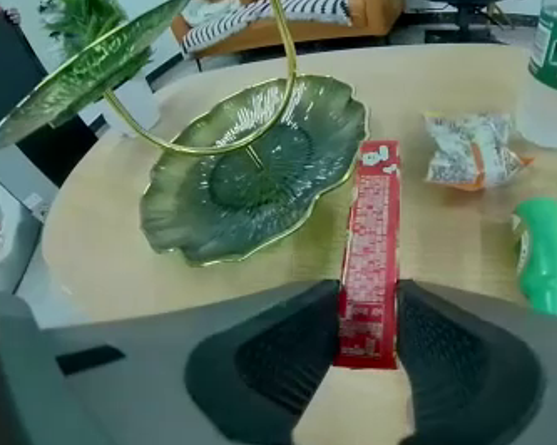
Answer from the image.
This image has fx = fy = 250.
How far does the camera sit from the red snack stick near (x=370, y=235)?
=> 0.117 metres.
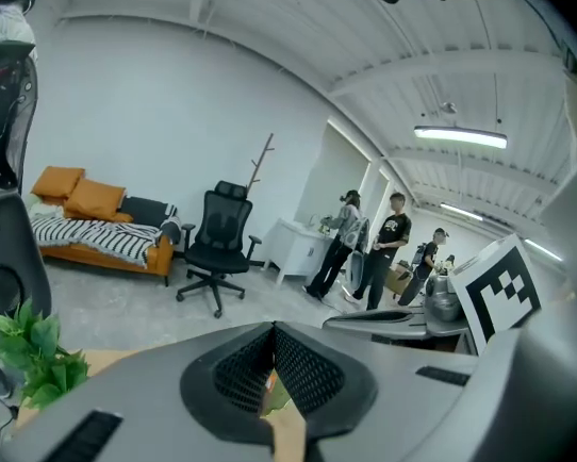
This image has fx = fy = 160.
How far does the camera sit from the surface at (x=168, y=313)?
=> 0.955 metres.
